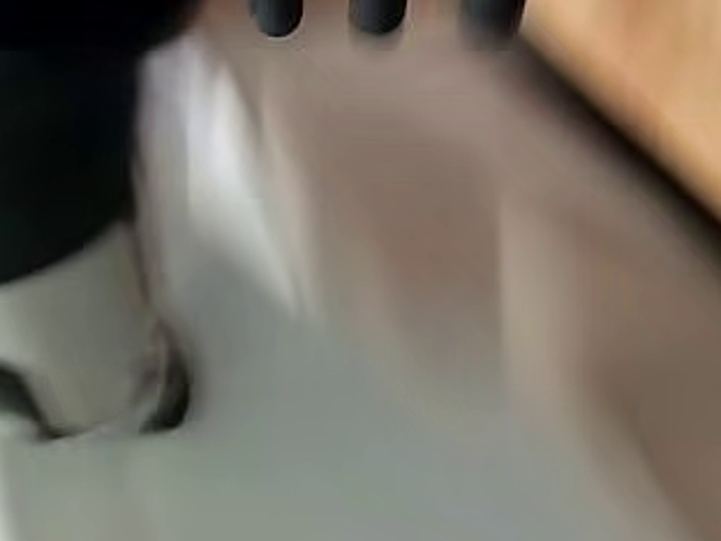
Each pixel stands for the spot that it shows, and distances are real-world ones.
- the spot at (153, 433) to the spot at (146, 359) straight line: 166 millimeters.
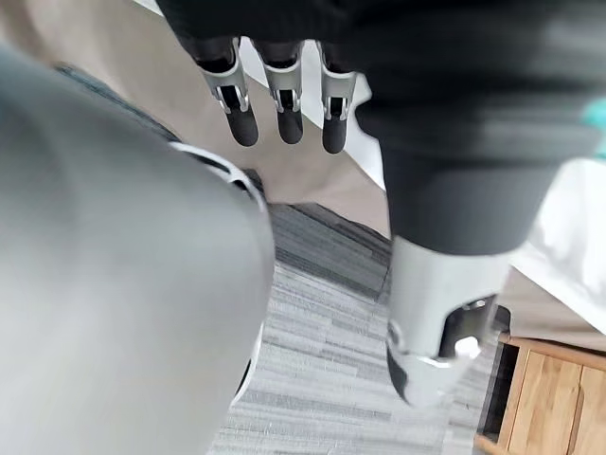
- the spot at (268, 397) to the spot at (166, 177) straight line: 789 millimeters.
